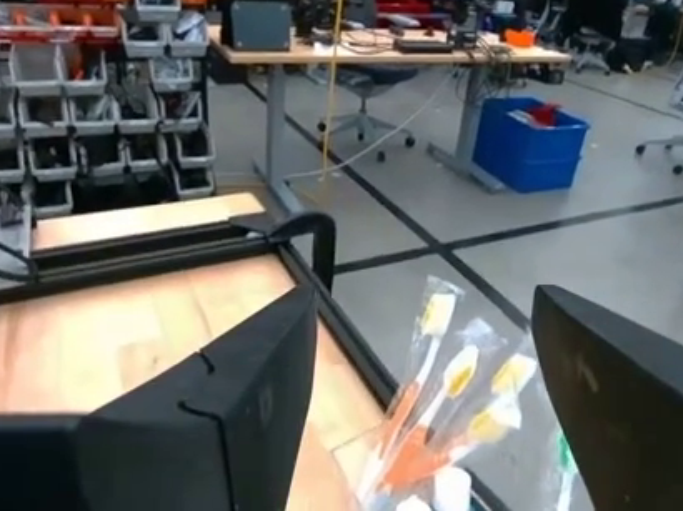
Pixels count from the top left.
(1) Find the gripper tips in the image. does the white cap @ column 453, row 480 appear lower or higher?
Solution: lower
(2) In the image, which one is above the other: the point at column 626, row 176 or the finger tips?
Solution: the point at column 626, row 176
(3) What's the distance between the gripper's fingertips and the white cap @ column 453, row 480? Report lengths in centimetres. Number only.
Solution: 26.7
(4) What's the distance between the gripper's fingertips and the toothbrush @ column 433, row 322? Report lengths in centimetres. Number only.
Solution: 26.4
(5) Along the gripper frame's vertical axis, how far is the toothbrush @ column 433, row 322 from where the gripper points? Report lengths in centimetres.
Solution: down by 14.1
